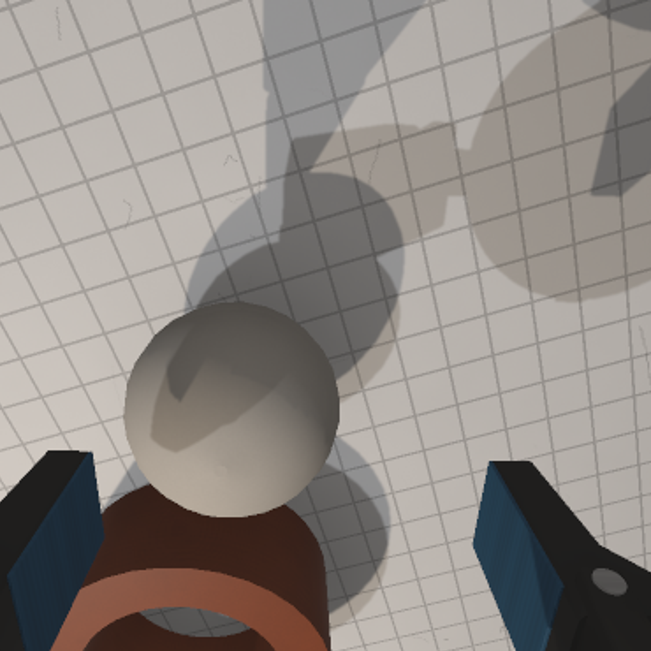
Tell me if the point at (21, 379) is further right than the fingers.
no

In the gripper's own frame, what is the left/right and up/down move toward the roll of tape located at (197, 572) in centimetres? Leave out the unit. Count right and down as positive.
-3.2, 6.1

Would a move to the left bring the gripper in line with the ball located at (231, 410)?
yes

